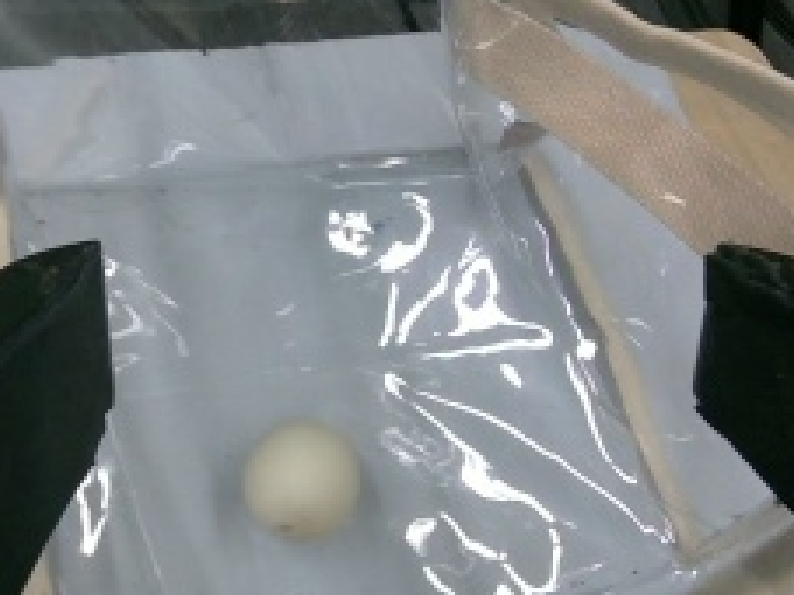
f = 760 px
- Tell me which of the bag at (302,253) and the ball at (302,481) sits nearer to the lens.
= ball
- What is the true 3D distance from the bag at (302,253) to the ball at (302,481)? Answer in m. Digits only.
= 0.096
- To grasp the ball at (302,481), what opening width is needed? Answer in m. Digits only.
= 0.043
